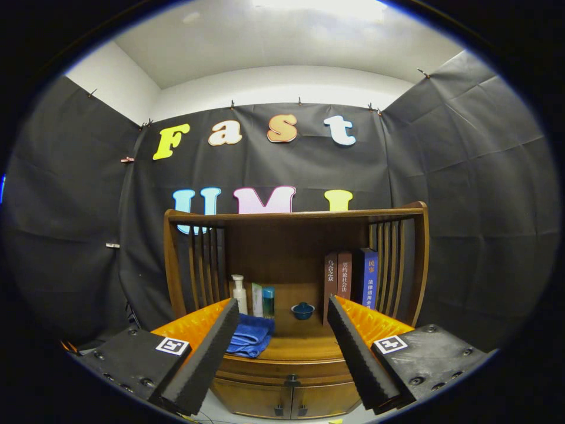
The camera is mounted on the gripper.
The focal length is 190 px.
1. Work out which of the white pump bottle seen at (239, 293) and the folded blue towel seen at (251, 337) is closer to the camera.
The folded blue towel.
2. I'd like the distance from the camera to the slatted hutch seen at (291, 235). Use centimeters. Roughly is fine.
69 centimeters.
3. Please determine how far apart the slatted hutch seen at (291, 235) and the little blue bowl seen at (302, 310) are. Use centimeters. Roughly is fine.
31 centimeters.
